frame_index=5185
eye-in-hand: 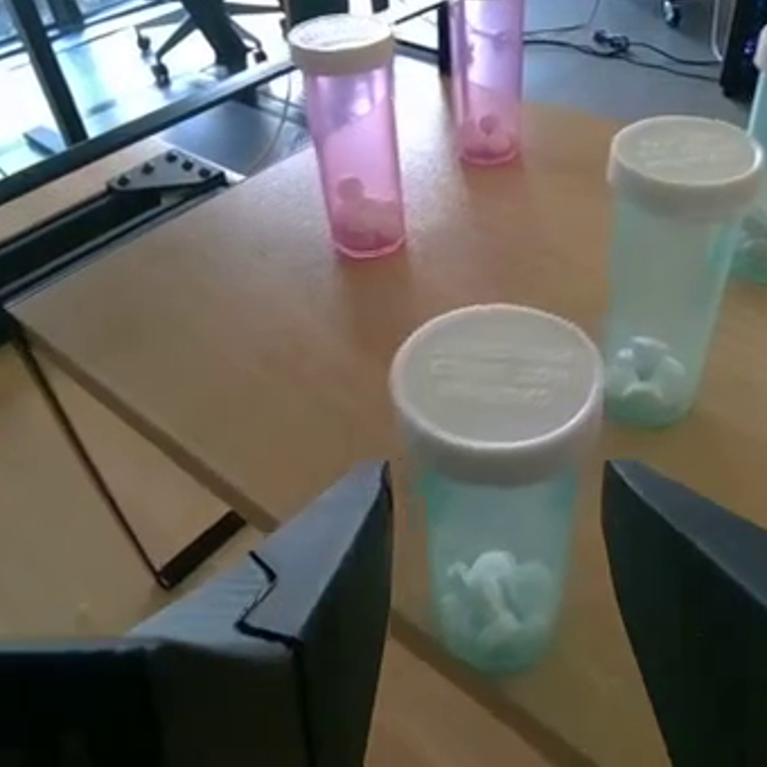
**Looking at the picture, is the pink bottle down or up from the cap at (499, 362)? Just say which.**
up

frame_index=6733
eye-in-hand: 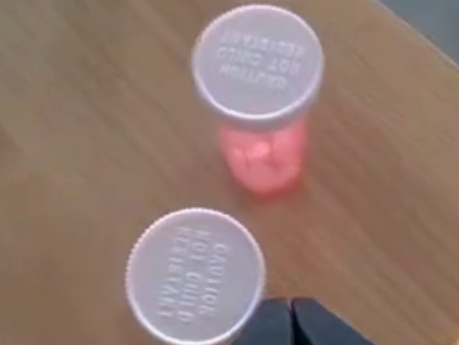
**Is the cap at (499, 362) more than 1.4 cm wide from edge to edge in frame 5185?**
yep

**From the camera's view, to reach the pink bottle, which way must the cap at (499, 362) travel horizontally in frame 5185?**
left

